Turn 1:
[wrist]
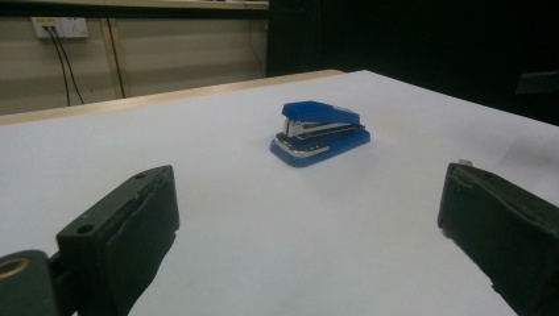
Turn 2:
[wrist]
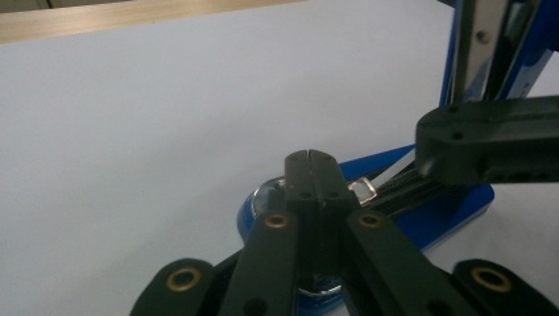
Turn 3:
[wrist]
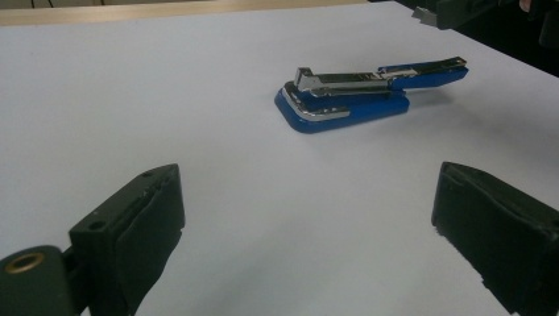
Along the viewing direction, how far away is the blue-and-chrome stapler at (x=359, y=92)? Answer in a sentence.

It's roughly 25.8 cm from the lens.

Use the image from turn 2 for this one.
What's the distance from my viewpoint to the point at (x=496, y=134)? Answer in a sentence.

It's about 8.0 cm away.

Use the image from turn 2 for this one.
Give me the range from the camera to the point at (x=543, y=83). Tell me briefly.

Estimated at 29.3 cm.

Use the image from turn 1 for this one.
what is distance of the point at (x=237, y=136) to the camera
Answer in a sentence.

That's 36.7 cm.

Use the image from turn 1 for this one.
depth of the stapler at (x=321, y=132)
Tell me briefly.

Maybe 33.4 cm.

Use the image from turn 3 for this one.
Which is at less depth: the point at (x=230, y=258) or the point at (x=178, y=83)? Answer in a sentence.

The point at (x=230, y=258) is closest.

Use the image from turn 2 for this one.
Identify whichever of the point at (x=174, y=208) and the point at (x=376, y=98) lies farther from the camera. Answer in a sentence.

The point at (x=376, y=98), it's more distant.

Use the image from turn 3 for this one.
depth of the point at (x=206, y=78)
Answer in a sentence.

I'd say 27.3 cm.

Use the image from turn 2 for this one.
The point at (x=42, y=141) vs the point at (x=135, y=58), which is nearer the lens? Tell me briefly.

Closer: the point at (x=42, y=141)

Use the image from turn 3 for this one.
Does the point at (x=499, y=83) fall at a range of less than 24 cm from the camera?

no

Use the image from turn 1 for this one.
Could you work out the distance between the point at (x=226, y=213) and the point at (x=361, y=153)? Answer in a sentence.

My estimate is 19.1 cm.

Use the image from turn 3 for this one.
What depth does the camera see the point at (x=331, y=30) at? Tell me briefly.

41.5 cm.

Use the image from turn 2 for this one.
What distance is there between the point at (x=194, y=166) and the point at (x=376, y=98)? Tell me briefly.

14.8 cm or so.

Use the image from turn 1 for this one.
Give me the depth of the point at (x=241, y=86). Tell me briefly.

About 60.6 cm from the camera.

